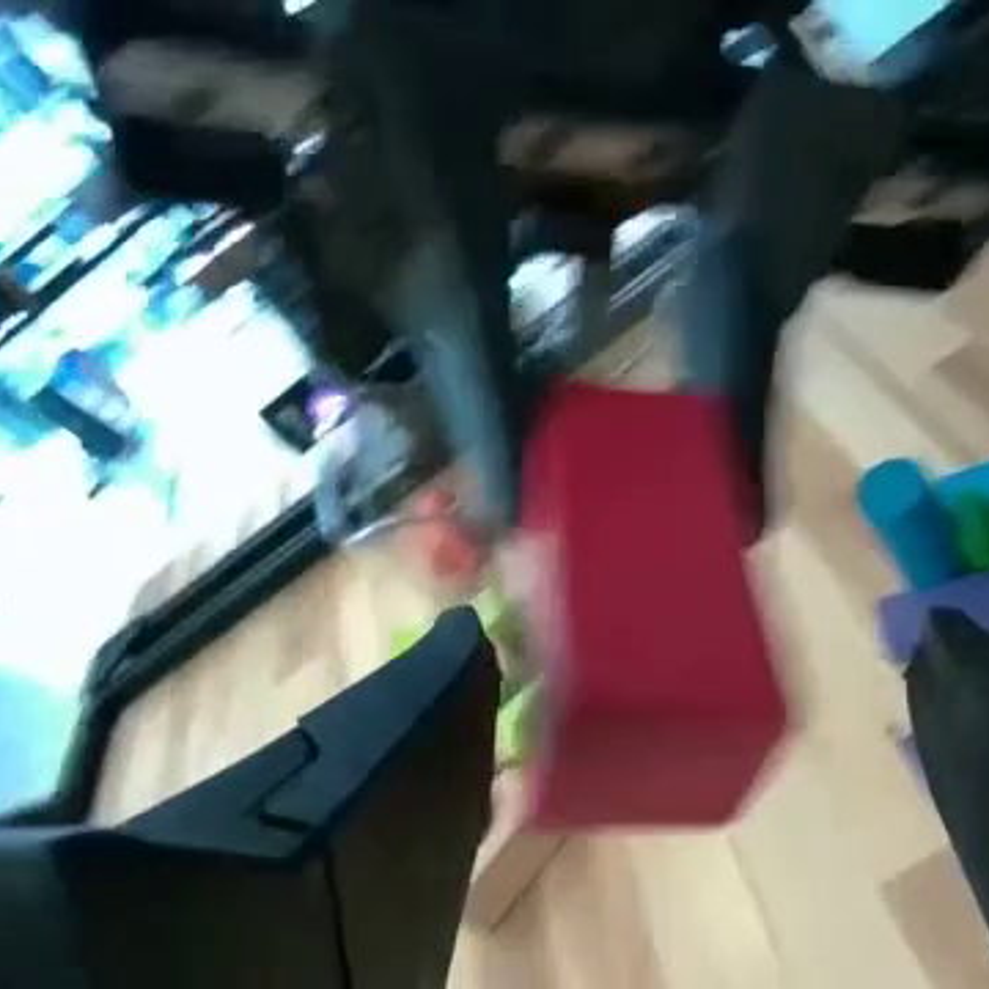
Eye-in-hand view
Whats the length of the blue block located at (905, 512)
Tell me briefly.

5.2 cm end to end.

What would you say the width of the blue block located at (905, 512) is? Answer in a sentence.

It measures about 2.6 cm.

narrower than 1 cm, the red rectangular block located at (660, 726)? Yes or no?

No

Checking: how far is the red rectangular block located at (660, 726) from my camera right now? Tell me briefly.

9.8 cm.

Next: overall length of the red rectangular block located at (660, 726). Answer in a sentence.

I'd say 6.2 cm.

